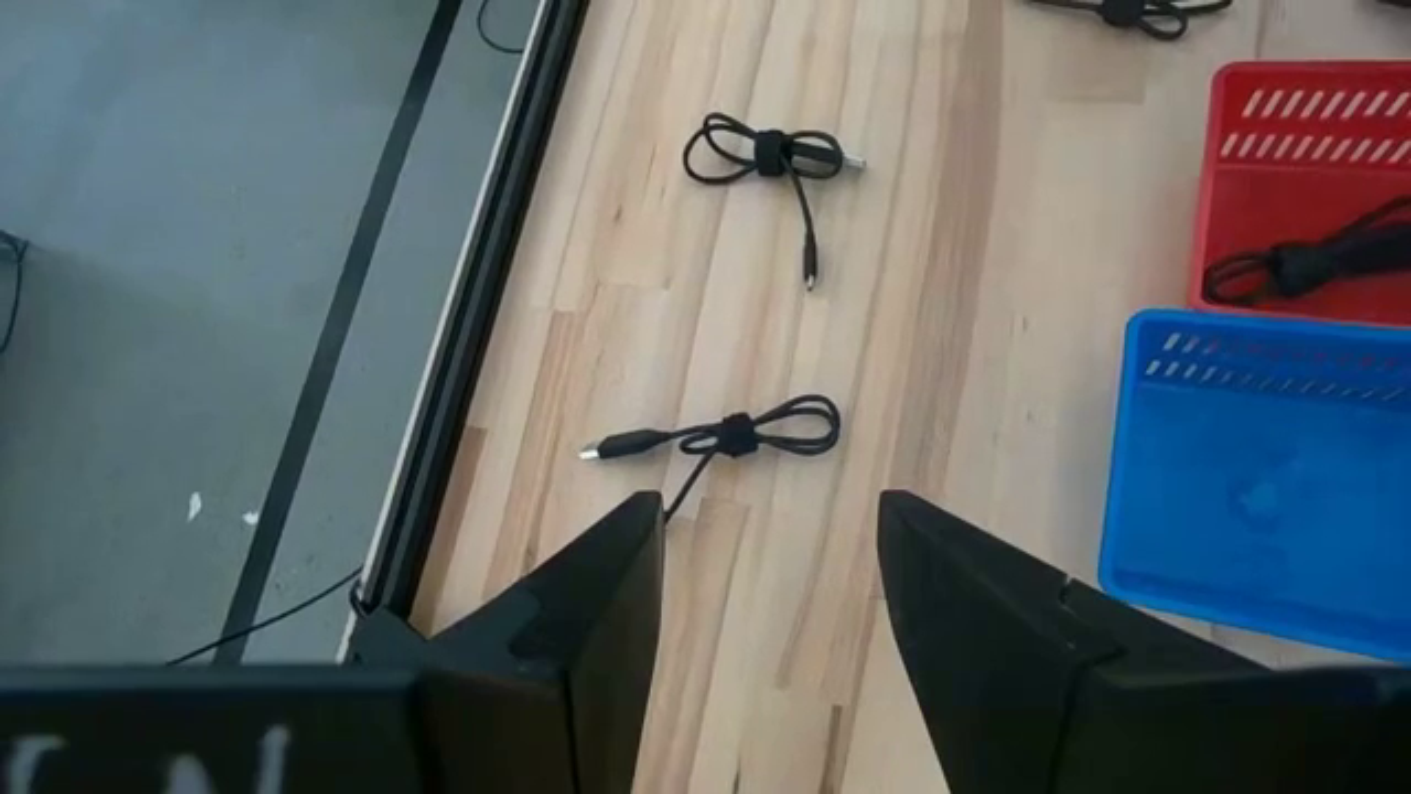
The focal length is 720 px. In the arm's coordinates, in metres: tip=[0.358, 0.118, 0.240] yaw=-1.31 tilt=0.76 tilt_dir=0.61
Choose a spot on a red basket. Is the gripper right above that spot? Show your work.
Red basket: pixel (1310, 120)
Where the gripper would land: (898, 620)
Error right in the image ≈ 0.192 m
Error up in the image ≈ 0.197 m
Image right, in the arm's axes = (cos(yaw), sin(yaw)) = (cos(-1.31), sin(-1.31)) = (0.258, -0.966)
Image up, in the arm's axes = (-sin(yaw), cos(yaw)) = (0.966, 0.258)
Move = error right × image right + error up × image up = 0.192 × (0.258, -0.966) + 0.197 × (0.966, 0.258) = (0.240, -0.135) m
New position = tip + move = (0.358, 0.118) + (0.240, -0.135) = (0.598, -0.017) m
Length of the move = √(0.240² + (-0.135)²) = 0.275 m
Lined up (within 0.02 m)? 0.275 ≥ 0.02, so no
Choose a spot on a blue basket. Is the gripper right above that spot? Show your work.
Blue basket: pixel (1257, 537)
Where the gripper would land: (898, 620)
Error right in the image ≈ 0.151 m
Error up in the image ≈ 0.030 m
Image right, in the arm's axes = (cos(yaw), sin(yaw)) = (cos(-1.31), sin(-1.31)) = (0.258, -0.966)
Image up, in the arm's axes = (-sin(yaw), cos(yaw)) = (0.966, 0.258)
Move = error right × image right + error up × image up = 0.151 × (0.258, -0.966) + 0.030 × (0.966, 0.258) = (0.068, -0.138) m
New position = tip + move = (0.358, 0.118) + (0.068, -0.138) = (0.426, -0.020) m
Length of the move = √(0.068² + (-0.138)²) = 0.154 m
Lined up (within 0.02 m)? 0.154 ≥ 0.02, so no
